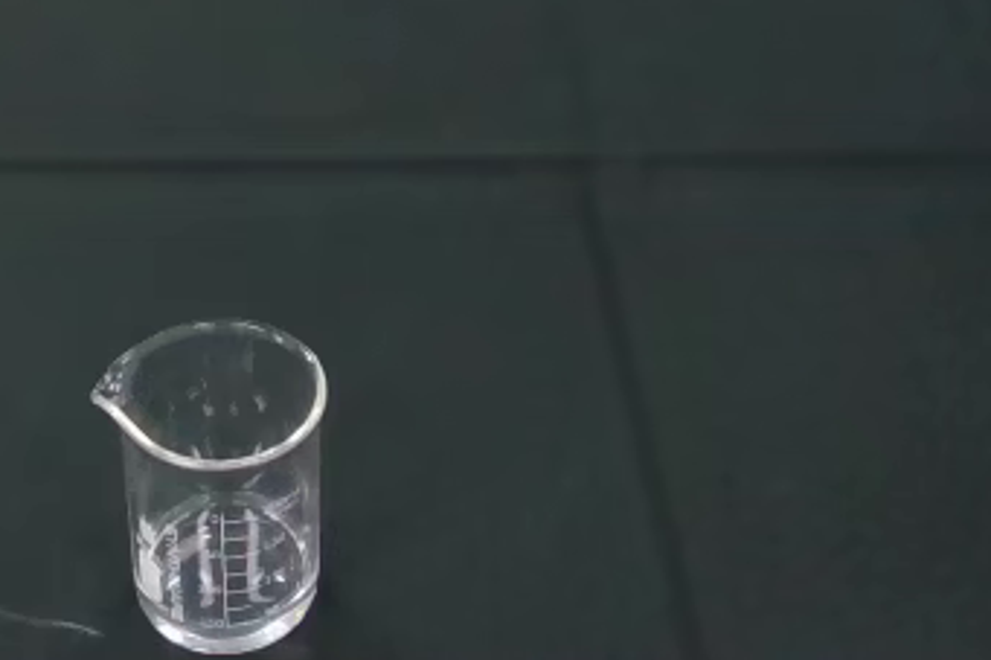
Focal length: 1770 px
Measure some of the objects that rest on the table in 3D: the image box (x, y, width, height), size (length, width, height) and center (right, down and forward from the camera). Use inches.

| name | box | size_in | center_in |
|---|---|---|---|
| clear glass beaker | [93, 320, 235, 334] | [2.7, 2.6, 3.8] | [-3.6, 2.2, 23.3] |

